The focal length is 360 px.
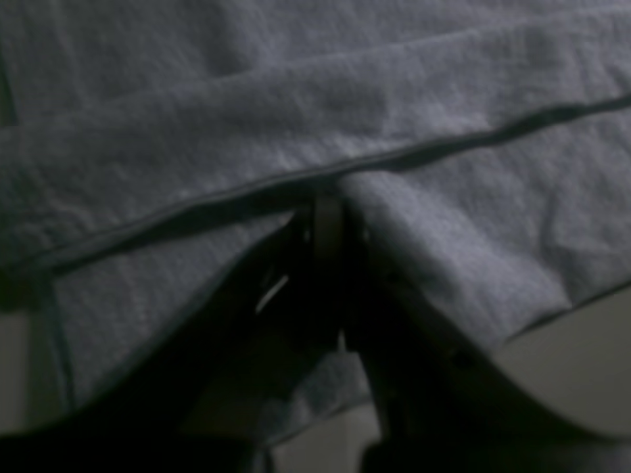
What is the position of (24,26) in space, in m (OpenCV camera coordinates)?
(-0.096, -0.069, 0.120)

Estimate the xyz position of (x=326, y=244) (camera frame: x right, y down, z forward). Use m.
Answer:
(0.003, 0.002, 0.096)

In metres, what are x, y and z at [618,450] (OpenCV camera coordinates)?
(0.036, 0.025, 0.040)

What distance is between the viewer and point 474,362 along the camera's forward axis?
6.0cm

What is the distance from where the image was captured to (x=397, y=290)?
0.075m

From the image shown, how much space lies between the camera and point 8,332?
10.4 cm

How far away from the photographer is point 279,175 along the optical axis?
0.381 ft

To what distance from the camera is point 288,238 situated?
9.1cm

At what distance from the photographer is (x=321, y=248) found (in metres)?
0.096

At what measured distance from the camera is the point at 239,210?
116 mm

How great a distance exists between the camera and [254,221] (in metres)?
0.117

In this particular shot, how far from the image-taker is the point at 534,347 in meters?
0.132

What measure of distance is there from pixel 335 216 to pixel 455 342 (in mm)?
46
